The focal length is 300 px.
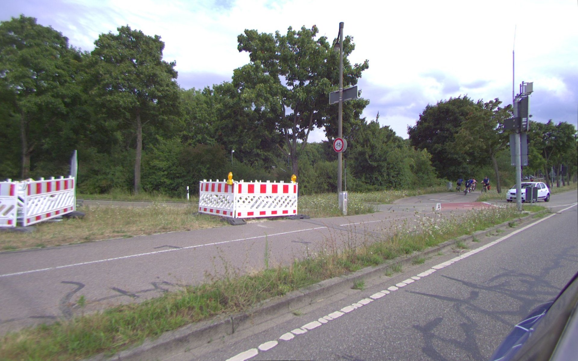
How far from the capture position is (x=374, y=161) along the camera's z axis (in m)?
26.6

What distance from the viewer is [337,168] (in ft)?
84.9

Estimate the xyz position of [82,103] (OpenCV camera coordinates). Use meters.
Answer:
(-17.78, -6.20, 26.20)

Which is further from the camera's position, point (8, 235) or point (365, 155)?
point (365, 155)

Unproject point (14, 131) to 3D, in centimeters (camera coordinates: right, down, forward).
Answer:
(-2932, -479, 3235)

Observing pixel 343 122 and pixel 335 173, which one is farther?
pixel 335 173

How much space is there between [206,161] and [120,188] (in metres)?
6.58

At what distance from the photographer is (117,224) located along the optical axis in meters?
7.31

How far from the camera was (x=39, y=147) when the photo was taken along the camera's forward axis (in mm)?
27807

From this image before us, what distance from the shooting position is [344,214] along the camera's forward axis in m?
11.0

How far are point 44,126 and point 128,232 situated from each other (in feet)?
87.2

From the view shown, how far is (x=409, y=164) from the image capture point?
1178 inches

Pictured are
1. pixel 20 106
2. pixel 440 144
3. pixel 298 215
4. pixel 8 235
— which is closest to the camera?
pixel 8 235

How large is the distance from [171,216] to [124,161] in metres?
17.4

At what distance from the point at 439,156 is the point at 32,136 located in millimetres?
46135

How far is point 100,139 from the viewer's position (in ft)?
84.6

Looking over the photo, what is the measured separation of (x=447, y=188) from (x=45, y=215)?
34880 mm

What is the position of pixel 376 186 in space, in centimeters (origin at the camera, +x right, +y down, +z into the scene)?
(854, 90, 2807)

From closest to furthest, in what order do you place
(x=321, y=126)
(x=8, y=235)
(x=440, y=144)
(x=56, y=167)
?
(x=8, y=235), (x=321, y=126), (x=56, y=167), (x=440, y=144)

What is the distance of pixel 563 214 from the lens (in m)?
12.5

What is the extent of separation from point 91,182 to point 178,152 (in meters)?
6.83

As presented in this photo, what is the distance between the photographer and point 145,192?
67.0 ft
